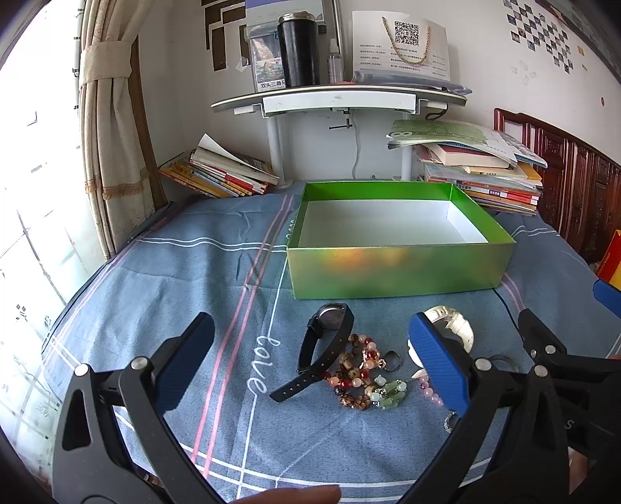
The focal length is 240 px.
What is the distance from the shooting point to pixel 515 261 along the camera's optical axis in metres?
0.279

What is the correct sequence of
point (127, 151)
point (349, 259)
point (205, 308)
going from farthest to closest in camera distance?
point (127, 151)
point (205, 308)
point (349, 259)

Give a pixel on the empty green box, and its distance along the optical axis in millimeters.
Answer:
(396, 268), 239 millimeters

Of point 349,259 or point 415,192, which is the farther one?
point 415,192

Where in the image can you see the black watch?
(326, 341)

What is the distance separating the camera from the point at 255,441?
14.2 cm

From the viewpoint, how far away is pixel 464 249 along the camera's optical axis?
0.219 m

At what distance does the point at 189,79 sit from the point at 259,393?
0.794 m

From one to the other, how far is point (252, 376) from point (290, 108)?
0.369 m

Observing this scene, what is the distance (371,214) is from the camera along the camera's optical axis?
1.384 ft

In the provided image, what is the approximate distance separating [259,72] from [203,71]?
0.273 m

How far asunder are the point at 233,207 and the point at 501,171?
0.601 metres

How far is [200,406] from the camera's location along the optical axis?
0.544ft

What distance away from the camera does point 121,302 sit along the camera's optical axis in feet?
0.931

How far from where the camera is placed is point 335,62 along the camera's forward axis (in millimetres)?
399

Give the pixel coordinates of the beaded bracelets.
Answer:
(357,376)

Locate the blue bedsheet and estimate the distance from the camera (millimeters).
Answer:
[186,271], 341 millimeters

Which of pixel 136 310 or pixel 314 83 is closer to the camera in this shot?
pixel 136 310

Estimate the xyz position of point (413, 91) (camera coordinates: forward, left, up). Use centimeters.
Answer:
(29.9, -16.7, 25.0)

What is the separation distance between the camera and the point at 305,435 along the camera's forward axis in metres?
0.146

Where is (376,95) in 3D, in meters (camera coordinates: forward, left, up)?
(0.306, -0.103, 0.233)
